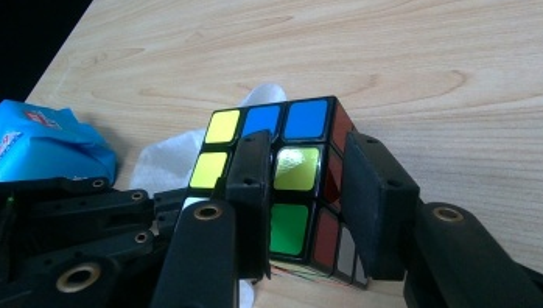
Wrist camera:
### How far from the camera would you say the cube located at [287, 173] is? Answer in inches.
3.8 in or so.

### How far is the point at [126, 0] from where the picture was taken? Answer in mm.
Roughly 441 mm from the viewpoint.

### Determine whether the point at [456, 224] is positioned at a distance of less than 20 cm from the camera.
Yes

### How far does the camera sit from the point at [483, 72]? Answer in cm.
I'd say 15.0 cm.

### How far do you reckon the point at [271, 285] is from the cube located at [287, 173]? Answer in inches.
3.2 in or so.

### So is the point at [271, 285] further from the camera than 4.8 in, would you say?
Yes

